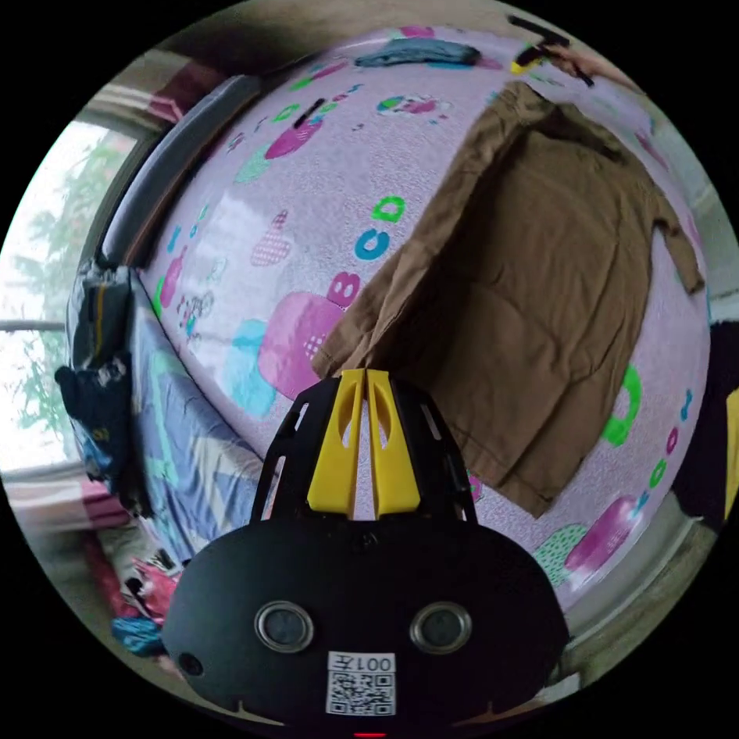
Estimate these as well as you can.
- How far back from the lens is the spot at <301, 300> in millimetres?
- 271 millimeters
- From the camera, how far is the spot at <187, 280> in millimetres?
- 382 millimeters
- Would the spot at <476, 354> be more than 500 millimeters from the camera in this shot?
- no
- Identify whichever of the spot at <351, 247> and the spot at <460, 226> lies farther from the camera.
- the spot at <351, 247>
- From the spot at <449, 365>, how far is the spot at <351, 247> in millimetres?
- 184 millimeters
- Please report the distance between the lens and the spot at <449, 365>. (Unit: millimetres)
- 212 millimeters
- Any idea how far the spot at <476, 354> is from the spot at <301, 300> in millimetres?
- 221 millimeters
